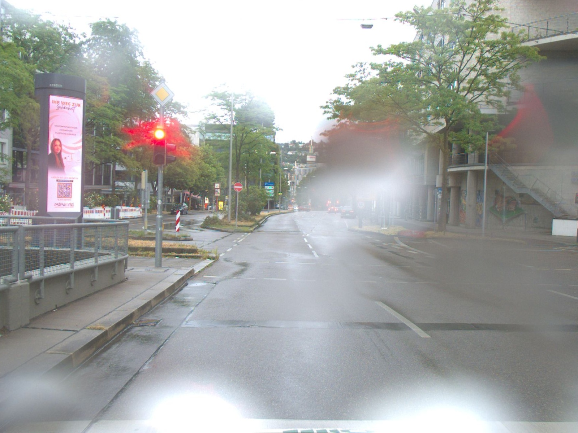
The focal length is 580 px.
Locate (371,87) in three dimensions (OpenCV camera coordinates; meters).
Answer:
(4.55, -6.72, 31.87)

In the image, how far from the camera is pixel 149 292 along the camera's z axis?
9779 millimetres

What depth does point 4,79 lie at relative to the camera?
30.9 meters

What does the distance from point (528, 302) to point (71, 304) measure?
24.9 ft

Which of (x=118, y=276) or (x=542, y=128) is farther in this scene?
(x=542, y=128)

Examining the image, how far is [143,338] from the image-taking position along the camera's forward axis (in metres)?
7.20

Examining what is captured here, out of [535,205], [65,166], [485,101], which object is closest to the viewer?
[65,166]

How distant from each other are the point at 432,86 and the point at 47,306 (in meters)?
27.4

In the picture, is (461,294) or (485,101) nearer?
(461,294)

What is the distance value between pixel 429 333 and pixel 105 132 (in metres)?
59.5

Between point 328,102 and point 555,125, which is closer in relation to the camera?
point 328,102

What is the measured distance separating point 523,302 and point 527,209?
3535cm

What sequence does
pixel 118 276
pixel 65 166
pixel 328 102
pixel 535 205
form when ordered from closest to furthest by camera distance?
pixel 118 276
pixel 65 166
pixel 535 205
pixel 328 102

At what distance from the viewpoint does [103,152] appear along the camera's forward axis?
2052 inches

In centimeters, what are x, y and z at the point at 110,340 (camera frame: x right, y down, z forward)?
(-207, 137, 680)

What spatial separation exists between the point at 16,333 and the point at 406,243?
82.7 ft

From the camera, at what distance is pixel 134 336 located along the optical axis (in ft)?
24.1

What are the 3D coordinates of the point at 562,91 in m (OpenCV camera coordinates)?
(19.79, -8.65, 41.85)

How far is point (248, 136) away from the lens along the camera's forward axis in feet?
174

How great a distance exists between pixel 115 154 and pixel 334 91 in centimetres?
2071

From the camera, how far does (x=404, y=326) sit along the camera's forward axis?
7.95 metres

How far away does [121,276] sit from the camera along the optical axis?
10728 mm

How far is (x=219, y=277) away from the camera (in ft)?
43.8
